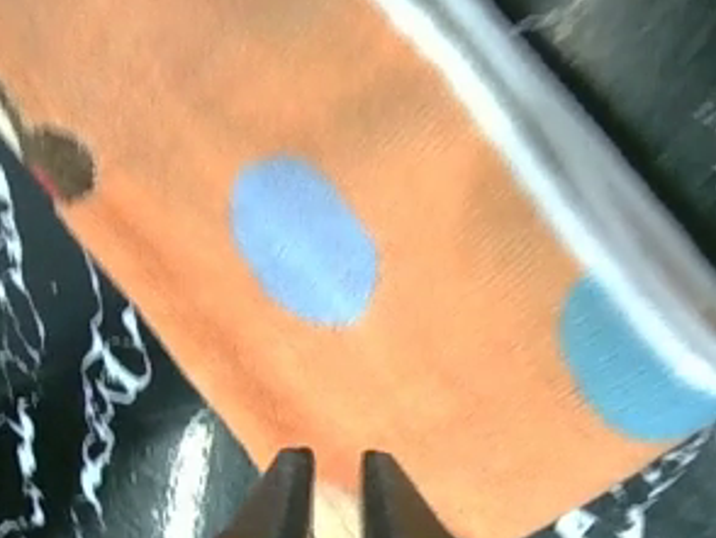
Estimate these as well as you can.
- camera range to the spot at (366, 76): 21 centimeters.
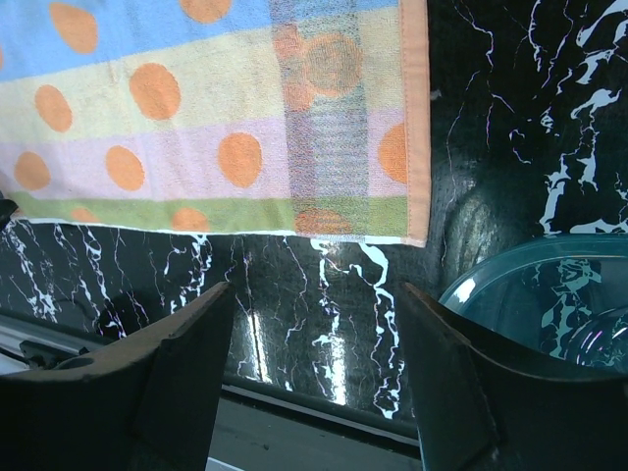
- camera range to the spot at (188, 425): 10 centimeters.
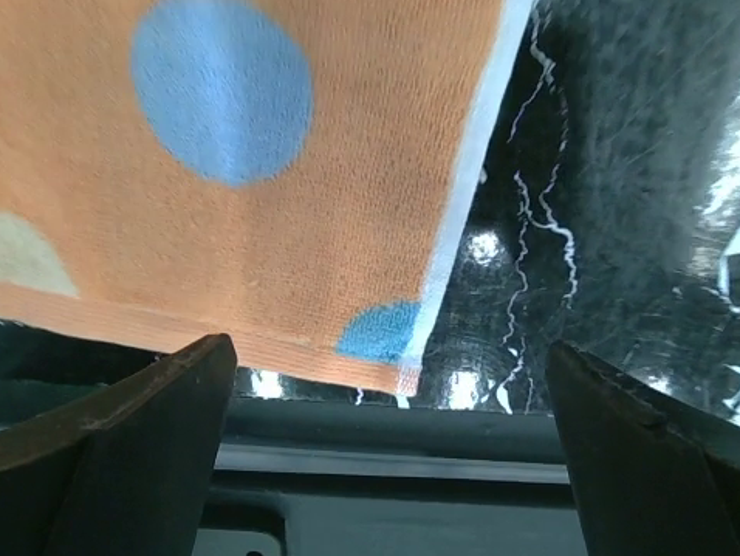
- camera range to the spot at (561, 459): 21 centimeters.
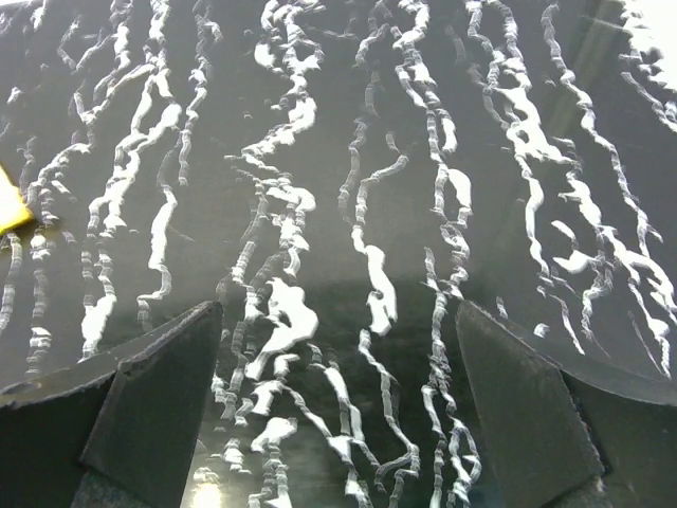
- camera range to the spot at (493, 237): 24 centimeters.
